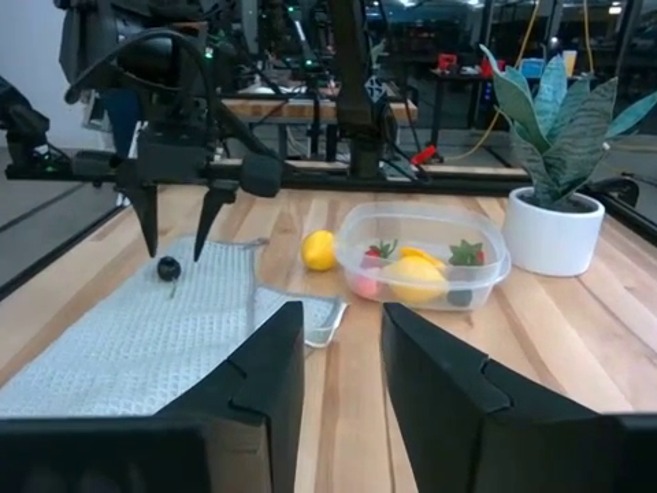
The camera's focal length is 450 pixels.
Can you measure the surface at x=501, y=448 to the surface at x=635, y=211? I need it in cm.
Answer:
71.5
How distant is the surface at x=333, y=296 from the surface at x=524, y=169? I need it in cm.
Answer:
25.7
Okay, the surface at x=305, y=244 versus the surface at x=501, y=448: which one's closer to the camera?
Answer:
surface at x=501, y=448
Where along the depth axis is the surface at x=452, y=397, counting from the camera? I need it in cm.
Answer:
7.1
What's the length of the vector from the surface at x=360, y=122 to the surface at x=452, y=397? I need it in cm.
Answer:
65.6
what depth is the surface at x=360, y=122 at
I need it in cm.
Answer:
69.0
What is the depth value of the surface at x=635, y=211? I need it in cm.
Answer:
63.9
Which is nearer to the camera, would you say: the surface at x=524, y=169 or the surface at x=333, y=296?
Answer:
surface at x=333, y=296
